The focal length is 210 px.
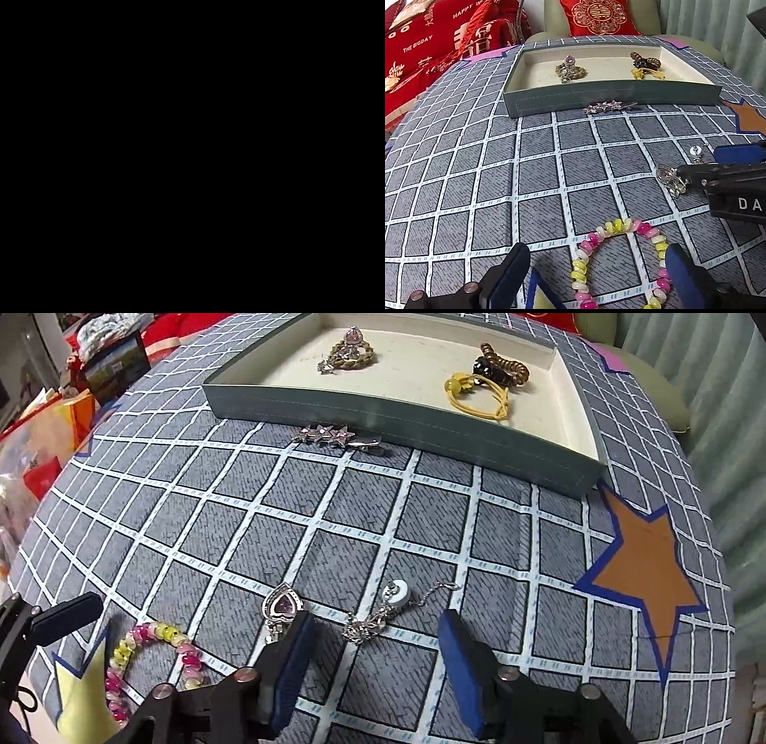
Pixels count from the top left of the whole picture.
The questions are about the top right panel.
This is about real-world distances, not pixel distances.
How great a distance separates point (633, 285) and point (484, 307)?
0.088 m

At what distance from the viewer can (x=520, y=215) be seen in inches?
5.82

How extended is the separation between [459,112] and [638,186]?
0.277 meters

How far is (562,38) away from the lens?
0.583 metres

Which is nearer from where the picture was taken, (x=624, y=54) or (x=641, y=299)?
(x=641, y=299)

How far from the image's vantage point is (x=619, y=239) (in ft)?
0.419

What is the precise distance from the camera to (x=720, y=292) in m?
0.052

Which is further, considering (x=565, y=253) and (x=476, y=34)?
(x=476, y=34)

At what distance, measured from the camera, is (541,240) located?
0.132 meters

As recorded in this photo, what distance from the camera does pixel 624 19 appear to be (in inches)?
40.30

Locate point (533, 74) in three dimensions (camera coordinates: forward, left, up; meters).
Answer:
(0.341, 0.074, 0.141)

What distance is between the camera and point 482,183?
17.3 cm

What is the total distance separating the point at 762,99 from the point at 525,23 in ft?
5.208

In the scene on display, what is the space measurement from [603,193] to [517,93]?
0.148 m

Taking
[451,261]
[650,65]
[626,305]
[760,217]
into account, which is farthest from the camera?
[650,65]

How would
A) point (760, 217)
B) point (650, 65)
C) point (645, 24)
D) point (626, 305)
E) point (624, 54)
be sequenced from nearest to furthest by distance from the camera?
point (760, 217) < point (626, 305) < point (650, 65) < point (624, 54) < point (645, 24)

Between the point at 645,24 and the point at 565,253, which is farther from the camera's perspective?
the point at 645,24

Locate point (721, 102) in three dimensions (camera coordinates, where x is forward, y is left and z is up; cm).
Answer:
(26.9, -22.9, 9.6)

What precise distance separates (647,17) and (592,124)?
4.477ft

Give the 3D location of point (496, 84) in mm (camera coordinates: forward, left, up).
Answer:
(340, 143, 129)

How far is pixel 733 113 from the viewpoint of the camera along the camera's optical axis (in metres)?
0.249

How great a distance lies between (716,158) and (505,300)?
0.677 feet

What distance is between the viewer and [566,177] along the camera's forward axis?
172 mm
